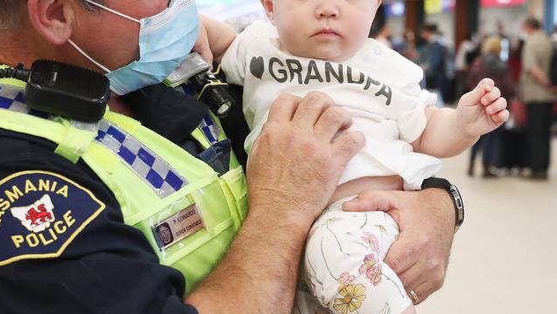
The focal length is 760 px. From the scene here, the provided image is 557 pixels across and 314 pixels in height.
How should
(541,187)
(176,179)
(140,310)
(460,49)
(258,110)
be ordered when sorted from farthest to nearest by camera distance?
1. (460,49)
2. (541,187)
3. (258,110)
4. (176,179)
5. (140,310)

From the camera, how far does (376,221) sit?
1.34m

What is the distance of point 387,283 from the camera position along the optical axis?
4.22 ft

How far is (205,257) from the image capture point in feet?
3.79

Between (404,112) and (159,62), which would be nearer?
(159,62)

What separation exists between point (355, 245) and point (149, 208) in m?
0.36

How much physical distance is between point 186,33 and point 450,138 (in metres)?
0.58

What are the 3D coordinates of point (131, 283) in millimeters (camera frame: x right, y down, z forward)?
(-177, 153, 952)

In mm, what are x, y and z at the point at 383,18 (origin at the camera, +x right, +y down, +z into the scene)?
(3552, -4682, 25122)

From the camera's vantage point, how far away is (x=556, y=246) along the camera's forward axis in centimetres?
560

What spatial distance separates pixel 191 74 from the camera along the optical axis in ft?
4.68

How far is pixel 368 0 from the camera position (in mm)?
1522

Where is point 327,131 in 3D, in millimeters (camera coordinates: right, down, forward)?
(85, -44, 1306)

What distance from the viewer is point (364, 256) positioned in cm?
125

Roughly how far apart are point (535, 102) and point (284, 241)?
26.4 ft

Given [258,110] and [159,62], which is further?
[258,110]

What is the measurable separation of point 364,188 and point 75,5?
24.5 inches

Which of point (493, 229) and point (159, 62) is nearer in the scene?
point (159, 62)

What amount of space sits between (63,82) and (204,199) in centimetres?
27

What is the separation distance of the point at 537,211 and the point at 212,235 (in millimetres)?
6167

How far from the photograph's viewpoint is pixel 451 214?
1.52 meters

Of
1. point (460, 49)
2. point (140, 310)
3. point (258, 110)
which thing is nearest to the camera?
point (140, 310)

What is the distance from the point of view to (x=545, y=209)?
271 inches
